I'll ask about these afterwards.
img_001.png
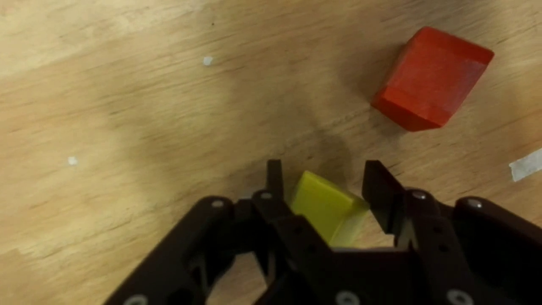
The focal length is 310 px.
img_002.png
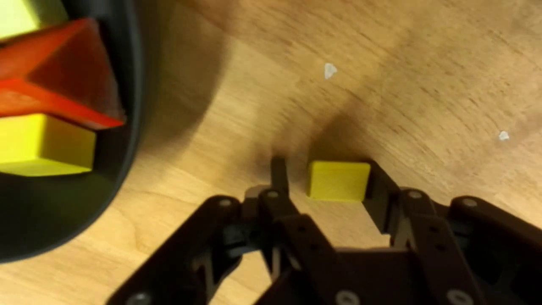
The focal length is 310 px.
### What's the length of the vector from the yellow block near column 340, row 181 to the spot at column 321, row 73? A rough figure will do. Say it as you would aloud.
Two inches

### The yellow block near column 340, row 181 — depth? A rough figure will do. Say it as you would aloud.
Six inches

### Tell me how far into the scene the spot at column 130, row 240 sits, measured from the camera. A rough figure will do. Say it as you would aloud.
Eight inches

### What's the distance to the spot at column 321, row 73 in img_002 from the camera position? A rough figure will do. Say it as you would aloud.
Six inches

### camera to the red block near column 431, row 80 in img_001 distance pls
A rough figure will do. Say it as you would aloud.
Six inches

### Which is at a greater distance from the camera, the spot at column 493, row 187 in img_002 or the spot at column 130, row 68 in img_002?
The spot at column 493, row 187 in img_002

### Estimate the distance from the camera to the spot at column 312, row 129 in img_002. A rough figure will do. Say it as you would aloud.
Six inches

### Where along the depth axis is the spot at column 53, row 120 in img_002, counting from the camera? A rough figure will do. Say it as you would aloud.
Five inches

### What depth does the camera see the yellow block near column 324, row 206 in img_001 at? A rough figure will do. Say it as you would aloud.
Six inches

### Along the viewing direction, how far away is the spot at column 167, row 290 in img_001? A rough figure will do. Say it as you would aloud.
Three inches

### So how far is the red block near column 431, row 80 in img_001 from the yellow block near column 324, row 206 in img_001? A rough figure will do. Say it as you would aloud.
Three inches

